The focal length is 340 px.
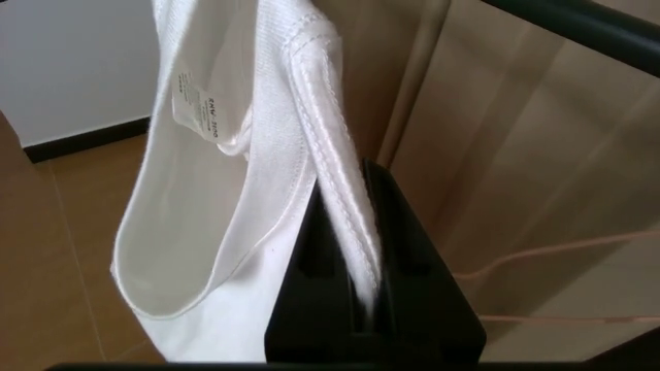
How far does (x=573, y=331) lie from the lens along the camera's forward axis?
0.61 meters

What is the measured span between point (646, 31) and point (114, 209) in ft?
5.34

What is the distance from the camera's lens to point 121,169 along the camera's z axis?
5.082ft

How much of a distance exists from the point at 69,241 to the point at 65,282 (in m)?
0.18

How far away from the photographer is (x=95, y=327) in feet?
3.57

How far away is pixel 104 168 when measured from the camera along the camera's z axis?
5.051 feet

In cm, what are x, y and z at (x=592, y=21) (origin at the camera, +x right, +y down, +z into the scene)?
(24.3, -15.1, 29.7)

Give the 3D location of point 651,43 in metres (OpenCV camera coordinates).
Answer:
(0.274, -0.121, 0.275)

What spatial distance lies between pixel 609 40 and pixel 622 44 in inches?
0.41

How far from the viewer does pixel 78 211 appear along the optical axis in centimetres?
136.7

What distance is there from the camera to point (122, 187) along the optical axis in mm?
1484

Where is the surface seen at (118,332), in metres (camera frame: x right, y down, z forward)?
(-0.681, 0.477, 1.087)

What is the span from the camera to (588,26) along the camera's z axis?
300 mm

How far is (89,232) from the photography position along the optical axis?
51.66 inches

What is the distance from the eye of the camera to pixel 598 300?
0.54 meters
